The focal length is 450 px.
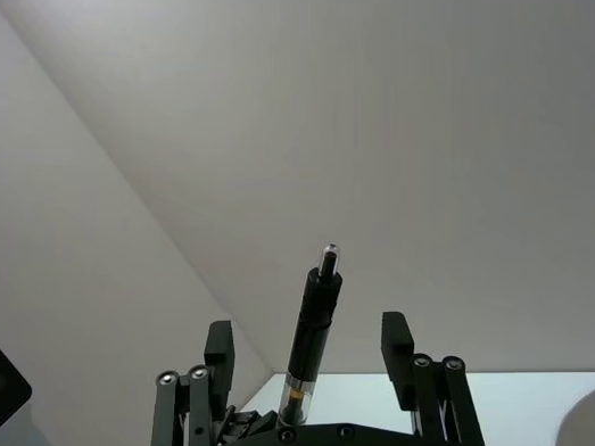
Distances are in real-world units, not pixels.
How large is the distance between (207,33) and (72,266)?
17.79 inches

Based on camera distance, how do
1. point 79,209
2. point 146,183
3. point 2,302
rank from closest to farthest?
point 2,302
point 79,209
point 146,183

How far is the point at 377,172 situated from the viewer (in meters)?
0.46

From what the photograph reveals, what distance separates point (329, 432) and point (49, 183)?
0.75 meters

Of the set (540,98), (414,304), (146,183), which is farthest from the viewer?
(146,183)

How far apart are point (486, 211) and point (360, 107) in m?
0.15

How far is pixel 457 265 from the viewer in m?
0.47

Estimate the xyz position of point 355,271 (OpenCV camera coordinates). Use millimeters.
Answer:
(75, 62, 580)

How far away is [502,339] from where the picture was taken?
1.601ft

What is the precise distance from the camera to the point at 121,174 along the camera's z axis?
2.667ft

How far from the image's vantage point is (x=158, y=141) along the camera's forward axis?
700 millimetres

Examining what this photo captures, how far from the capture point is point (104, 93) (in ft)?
2.35

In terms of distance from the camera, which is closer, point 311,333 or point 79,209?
point 311,333

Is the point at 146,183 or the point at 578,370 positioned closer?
the point at 578,370

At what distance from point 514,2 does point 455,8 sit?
1.60 inches

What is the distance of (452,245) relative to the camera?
17.89 inches

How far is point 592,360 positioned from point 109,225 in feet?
2.32

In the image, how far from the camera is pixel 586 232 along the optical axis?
0.36 metres

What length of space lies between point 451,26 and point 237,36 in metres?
0.23

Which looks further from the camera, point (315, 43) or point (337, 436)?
point (315, 43)

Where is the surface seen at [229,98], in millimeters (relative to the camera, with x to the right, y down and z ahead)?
(-82, -150, 532)

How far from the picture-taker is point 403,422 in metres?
0.55

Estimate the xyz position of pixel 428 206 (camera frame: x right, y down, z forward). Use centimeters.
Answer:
(13.0, -1.7, 44.4)
